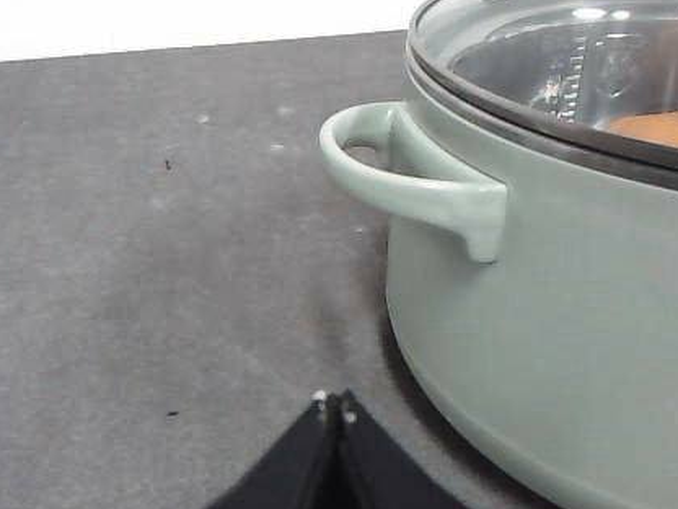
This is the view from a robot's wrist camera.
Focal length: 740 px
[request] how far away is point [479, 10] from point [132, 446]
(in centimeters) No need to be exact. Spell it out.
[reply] twenty-two centimetres
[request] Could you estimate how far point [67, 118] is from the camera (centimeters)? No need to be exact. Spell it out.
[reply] fifty-nine centimetres
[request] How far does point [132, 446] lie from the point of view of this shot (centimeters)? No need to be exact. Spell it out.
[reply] twenty-eight centimetres
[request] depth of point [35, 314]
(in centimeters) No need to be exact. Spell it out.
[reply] thirty-six centimetres
